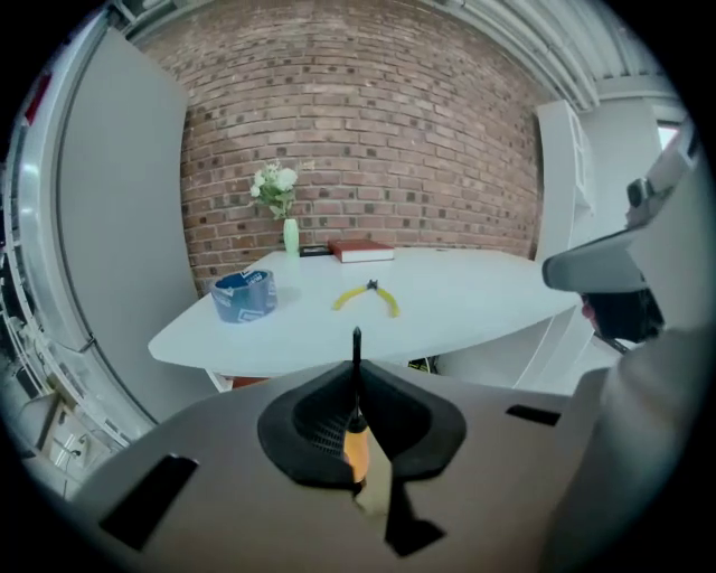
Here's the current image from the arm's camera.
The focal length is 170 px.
Question: How far is the spot at (280, 157) from where the picture was taken? Reply in plain English.
Answer: Close to 536 mm.

Question: Depth to the spot at (367, 222), please. Reply in plain English.
Answer: I'd estimate 693 mm.

Question: Estimate the true distance between the spot at (351, 268) and the spot at (367, 222). Reply in plain English.
Answer: Roughly 358 mm.

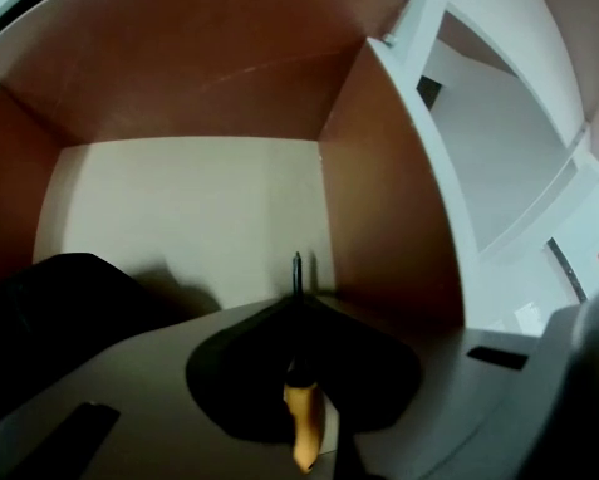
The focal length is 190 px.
Question: How far is the spot at (276, 86) from where the picture was taken? Reply in plain English.
Answer: Close to 97 mm.

Question: Depth to the pale drawer floor @ (187, 212), please. Reply in plain English.
Answer: I'd estimate 129 mm.

Question: Estimate the true distance between the pale drawer floor @ (187, 212) and the spot at (199, 73). Reply in plain English.
Answer: Roughly 97 mm.

